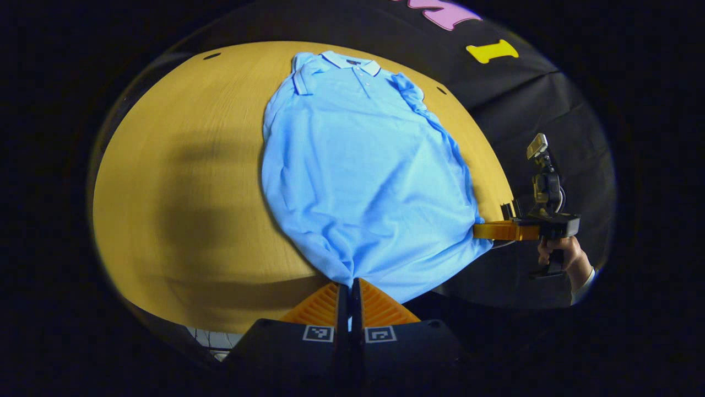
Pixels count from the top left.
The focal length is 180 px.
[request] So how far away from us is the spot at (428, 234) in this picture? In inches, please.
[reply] Approximately 7.8 in.
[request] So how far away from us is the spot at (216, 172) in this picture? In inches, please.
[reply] Approximately 5.0 in.
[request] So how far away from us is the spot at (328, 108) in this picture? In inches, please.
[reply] Approximately 8.1 in.
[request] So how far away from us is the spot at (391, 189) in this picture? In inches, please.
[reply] Approximately 7.8 in.
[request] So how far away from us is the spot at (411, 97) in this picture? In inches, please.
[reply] Approximately 12.3 in.
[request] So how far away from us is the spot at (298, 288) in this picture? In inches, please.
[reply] Approximately 5.1 in.
